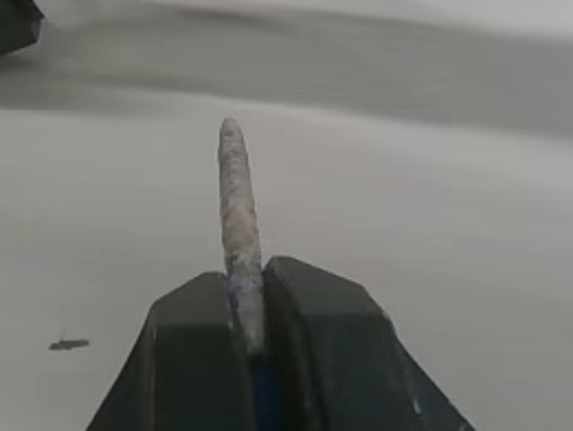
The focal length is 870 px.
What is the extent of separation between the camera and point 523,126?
0.808 feet

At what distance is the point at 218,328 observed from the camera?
0.255 feet

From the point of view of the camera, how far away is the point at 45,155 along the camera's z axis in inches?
8.39

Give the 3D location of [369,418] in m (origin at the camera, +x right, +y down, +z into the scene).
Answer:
(0.006, 0.016, 0.069)

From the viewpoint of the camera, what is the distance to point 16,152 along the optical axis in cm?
21.3

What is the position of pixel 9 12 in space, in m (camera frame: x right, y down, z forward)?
(-0.071, -0.052, 0.216)

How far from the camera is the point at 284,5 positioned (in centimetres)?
29.4

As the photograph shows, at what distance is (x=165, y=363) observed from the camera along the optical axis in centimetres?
7.4

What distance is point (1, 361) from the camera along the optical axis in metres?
0.157

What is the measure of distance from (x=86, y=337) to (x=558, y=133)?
14.4 centimetres

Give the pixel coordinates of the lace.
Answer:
(231, 203)

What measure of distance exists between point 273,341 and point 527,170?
159 millimetres

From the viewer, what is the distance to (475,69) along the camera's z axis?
0.270 m
